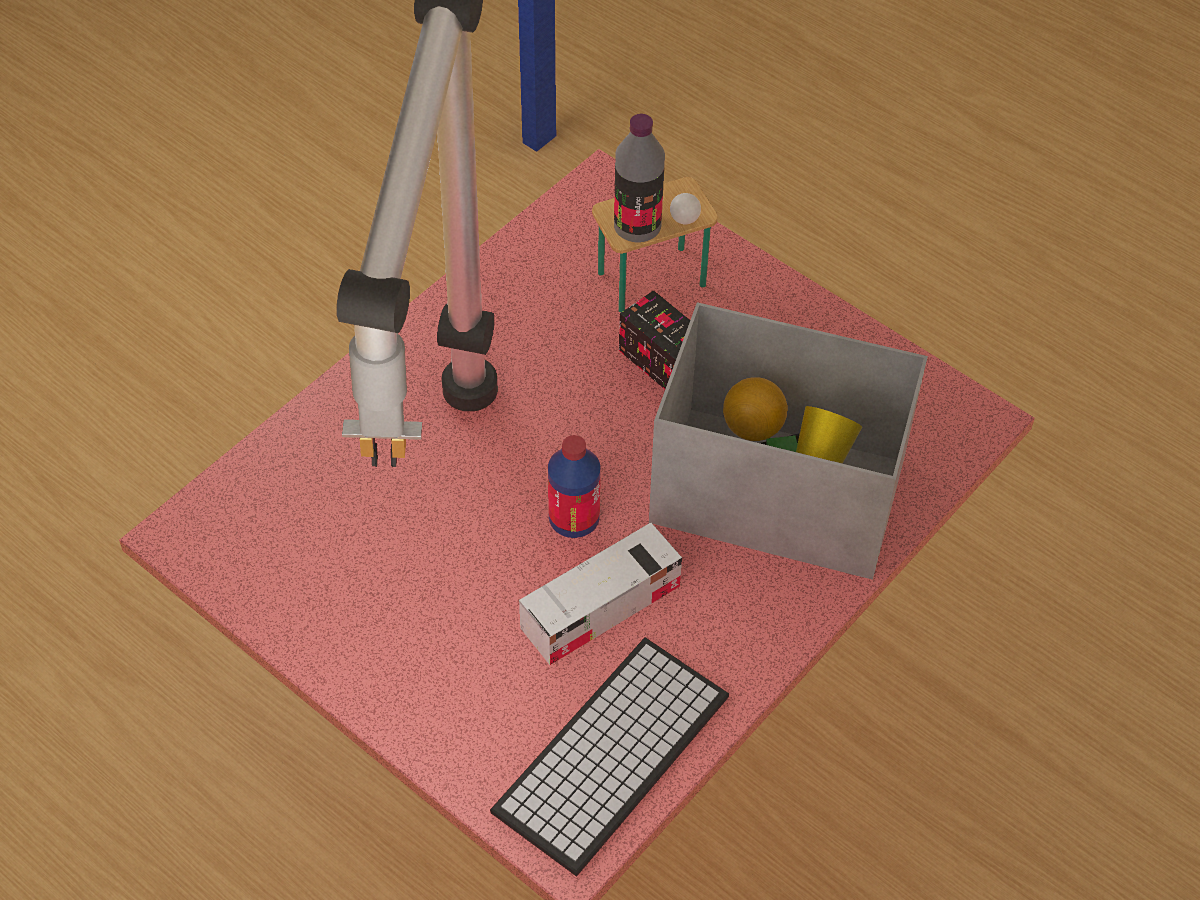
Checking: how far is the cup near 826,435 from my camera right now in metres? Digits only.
2.40
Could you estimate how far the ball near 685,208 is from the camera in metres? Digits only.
2.62
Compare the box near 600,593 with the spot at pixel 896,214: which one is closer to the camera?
box near 600,593
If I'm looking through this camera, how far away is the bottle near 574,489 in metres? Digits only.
2.42
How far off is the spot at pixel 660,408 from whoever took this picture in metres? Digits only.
2.35
